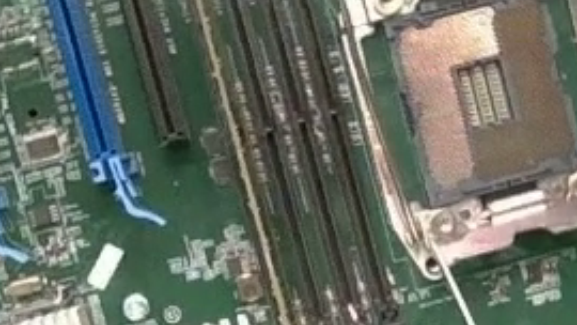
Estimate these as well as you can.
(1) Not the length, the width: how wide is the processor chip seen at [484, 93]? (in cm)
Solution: 5
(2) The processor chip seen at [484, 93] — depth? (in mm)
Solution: 261
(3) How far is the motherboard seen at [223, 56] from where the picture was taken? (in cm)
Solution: 26
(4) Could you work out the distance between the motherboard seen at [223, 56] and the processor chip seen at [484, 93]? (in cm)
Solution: 8
